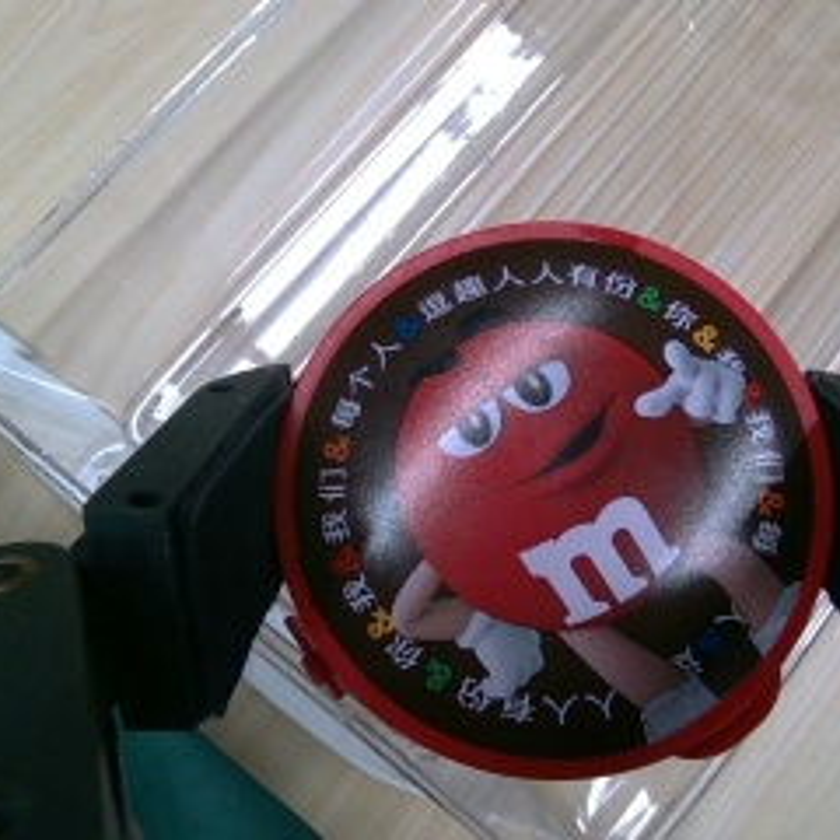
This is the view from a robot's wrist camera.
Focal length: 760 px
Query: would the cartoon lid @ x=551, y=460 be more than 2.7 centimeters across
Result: Yes
